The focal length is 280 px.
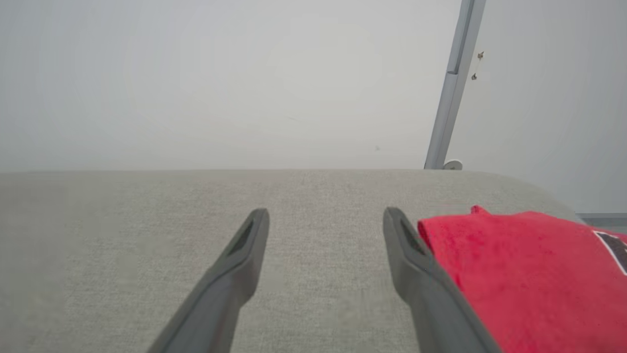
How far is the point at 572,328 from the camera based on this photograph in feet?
0.527

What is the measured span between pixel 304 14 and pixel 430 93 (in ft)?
0.881

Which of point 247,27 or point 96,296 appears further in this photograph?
point 247,27

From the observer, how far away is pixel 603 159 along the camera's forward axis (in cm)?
67.4

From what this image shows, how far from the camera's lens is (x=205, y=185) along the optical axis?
0.364 m

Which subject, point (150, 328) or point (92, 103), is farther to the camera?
point (92, 103)

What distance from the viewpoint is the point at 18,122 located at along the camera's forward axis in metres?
0.517

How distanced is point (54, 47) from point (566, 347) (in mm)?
719

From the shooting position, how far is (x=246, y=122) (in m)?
0.539

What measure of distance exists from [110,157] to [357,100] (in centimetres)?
49.7

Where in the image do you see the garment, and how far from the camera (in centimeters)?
(536, 288), 18.3 centimeters

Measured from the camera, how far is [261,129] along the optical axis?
54.7 cm

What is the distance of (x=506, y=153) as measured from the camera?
65.6cm

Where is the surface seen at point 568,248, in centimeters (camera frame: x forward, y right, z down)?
(20.5, 19.2, 5.4)

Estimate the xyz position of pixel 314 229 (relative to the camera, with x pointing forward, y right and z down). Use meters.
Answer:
(0.291, 0.002, 0.054)

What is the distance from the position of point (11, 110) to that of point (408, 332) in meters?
0.737

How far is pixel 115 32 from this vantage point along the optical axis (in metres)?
0.442

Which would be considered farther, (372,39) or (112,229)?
(372,39)
